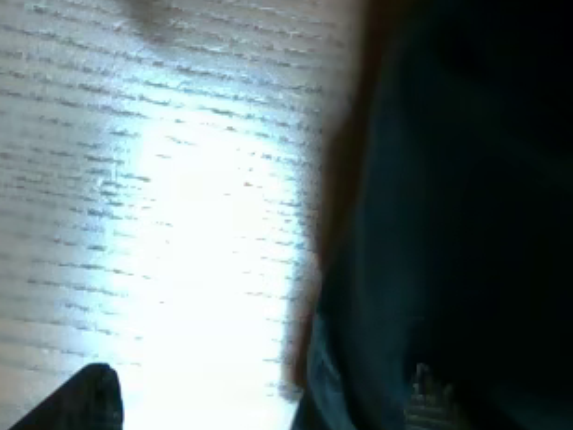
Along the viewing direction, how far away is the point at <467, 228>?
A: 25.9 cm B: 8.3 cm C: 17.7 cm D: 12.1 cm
D
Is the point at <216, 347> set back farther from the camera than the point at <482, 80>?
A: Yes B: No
A
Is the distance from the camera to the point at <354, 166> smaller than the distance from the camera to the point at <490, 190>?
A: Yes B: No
B
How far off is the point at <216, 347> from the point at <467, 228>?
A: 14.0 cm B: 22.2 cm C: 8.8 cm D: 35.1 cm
C
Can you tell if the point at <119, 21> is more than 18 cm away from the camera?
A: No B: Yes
A
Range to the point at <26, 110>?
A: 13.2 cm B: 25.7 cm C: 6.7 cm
A
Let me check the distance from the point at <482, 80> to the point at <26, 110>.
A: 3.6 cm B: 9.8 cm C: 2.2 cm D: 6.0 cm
B
